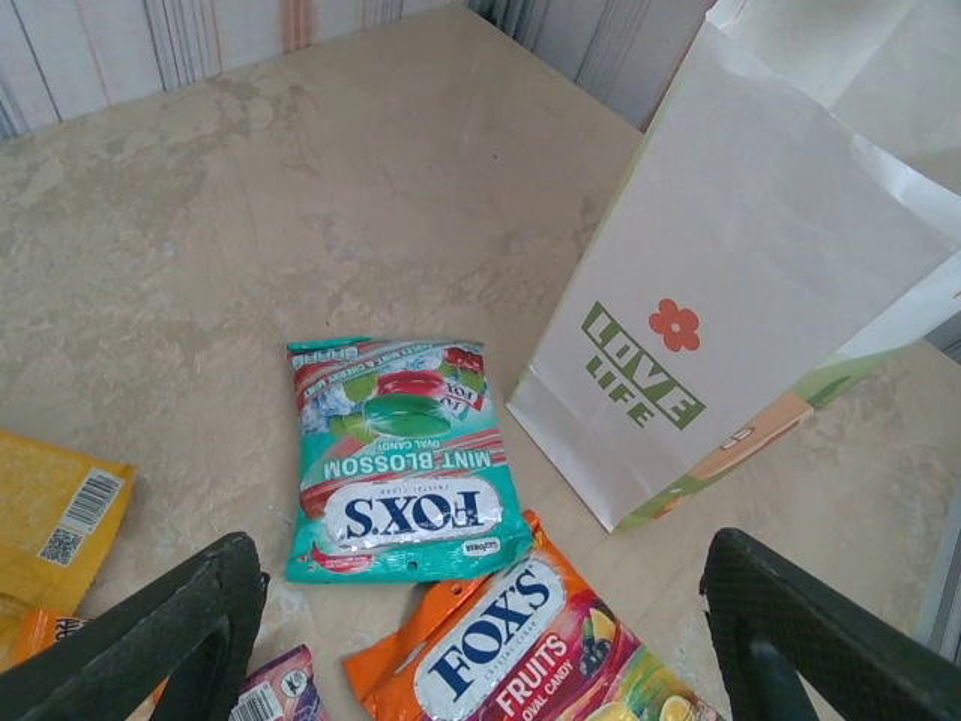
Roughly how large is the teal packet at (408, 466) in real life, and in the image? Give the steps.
True size ≈ 14.8 cm
Edges: (408, 341), (408, 582)
Size in pixels = 582 − 341 = 241 px
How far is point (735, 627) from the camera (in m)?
0.083
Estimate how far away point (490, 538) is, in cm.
33.2
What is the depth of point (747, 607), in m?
0.079
